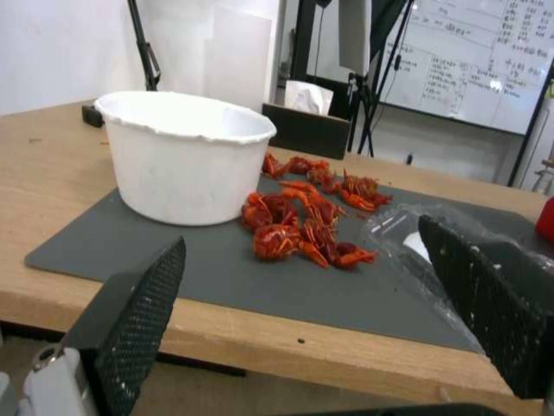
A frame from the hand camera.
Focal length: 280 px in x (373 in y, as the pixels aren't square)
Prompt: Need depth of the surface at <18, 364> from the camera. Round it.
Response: 41 inches

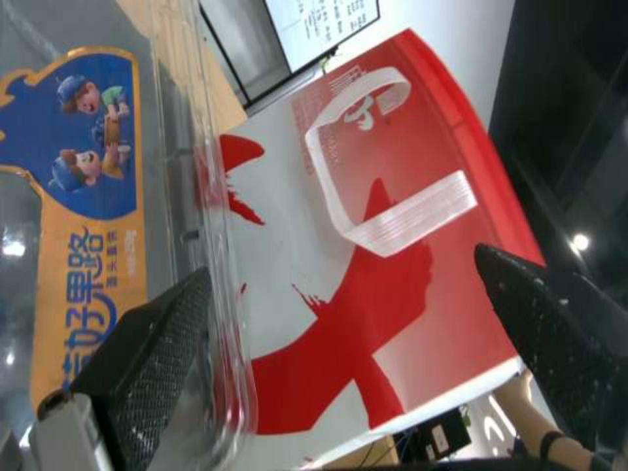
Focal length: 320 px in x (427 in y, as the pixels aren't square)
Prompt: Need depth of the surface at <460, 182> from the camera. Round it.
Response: 9 inches

